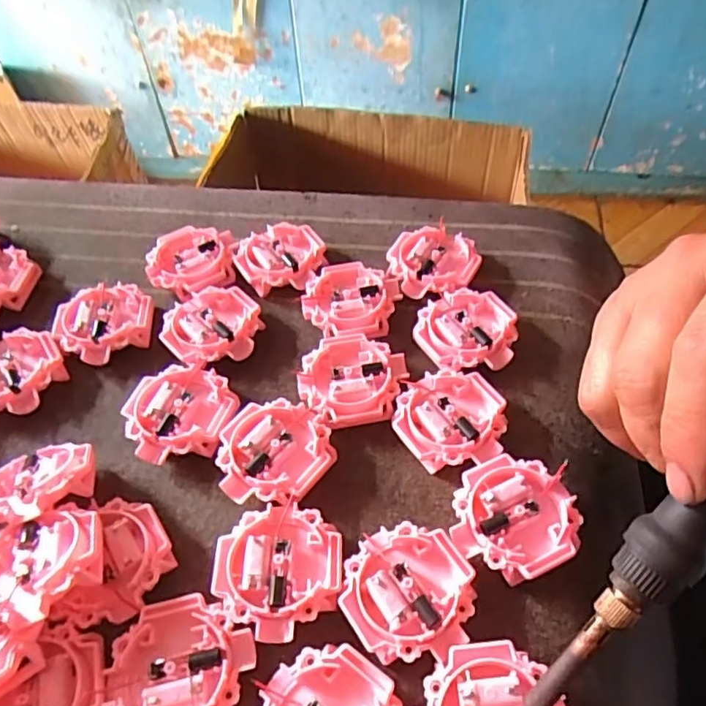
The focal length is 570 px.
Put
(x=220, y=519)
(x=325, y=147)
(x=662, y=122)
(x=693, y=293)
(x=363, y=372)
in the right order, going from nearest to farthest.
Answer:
(x=693, y=293)
(x=220, y=519)
(x=363, y=372)
(x=325, y=147)
(x=662, y=122)

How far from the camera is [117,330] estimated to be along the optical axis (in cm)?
32.4

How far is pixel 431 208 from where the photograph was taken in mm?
392

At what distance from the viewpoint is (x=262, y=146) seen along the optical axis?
828 millimetres

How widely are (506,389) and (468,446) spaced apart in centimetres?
4.8

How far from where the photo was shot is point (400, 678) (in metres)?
0.22

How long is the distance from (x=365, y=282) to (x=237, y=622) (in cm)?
19.2

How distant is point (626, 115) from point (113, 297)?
4.151 ft

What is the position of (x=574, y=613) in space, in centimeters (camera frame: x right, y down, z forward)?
(9.1, 10.7, 22.7)

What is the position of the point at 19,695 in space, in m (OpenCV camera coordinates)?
(-0.124, 0.127, 0.211)

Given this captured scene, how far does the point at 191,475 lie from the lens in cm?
27.8

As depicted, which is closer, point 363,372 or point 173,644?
point 173,644

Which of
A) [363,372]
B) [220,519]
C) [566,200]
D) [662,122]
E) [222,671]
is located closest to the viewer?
[222,671]

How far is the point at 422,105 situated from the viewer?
1.31m

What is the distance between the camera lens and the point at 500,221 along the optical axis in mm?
377

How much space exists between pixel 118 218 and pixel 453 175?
55.1cm

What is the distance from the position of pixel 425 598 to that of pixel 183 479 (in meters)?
0.13

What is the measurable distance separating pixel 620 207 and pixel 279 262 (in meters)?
1.28

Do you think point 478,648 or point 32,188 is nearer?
point 478,648

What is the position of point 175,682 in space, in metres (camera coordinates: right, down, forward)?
(-0.066, 0.123, 0.209)

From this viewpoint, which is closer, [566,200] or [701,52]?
[701,52]

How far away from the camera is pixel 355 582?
22.8 cm

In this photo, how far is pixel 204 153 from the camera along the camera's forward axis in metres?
1.45
